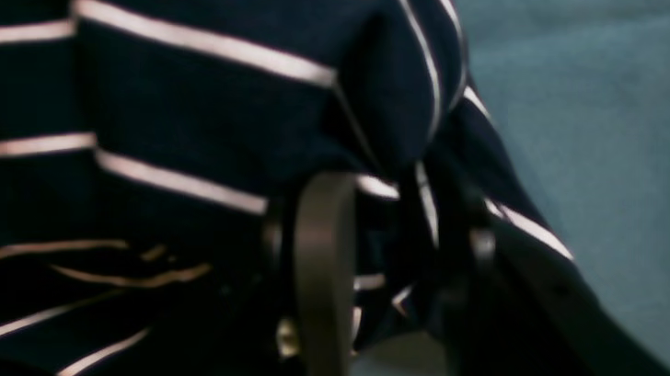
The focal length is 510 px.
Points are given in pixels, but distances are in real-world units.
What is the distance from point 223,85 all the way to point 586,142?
136 mm

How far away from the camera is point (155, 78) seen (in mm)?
106

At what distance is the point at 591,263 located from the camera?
17.4 cm

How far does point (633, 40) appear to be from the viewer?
17.8 centimetres

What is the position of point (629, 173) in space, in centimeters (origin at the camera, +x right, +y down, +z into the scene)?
(10.7, -0.6, 17.5)

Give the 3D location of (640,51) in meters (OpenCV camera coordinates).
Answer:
(0.111, -0.050, 0.177)

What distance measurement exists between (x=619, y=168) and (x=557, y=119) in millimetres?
29

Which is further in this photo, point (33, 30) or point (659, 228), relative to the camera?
point (659, 228)

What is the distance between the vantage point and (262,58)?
10.4 centimetres

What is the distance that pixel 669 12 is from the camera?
0.18 m

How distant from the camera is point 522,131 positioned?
0.602 ft

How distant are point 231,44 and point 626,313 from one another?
0.526ft

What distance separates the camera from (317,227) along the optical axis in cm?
8.6

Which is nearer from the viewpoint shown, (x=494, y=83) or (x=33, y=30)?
(x=33, y=30)

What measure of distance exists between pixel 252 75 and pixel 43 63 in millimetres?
43

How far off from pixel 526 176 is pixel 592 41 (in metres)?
0.05

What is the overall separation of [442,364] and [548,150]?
89mm

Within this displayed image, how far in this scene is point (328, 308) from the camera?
85mm

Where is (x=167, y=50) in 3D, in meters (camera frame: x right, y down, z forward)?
(-0.032, -0.026, 0.105)

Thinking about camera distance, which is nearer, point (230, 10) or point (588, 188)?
point (230, 10)

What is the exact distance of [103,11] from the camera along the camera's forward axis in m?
0.10
